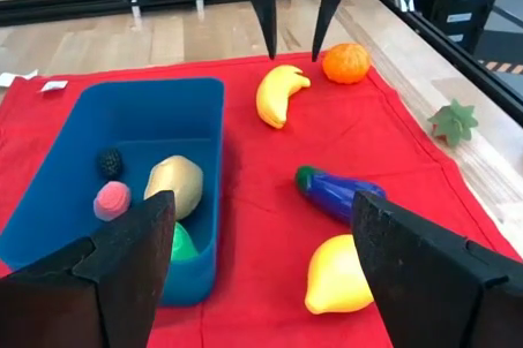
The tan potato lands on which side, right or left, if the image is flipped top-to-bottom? left
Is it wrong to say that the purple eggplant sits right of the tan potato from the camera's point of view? no
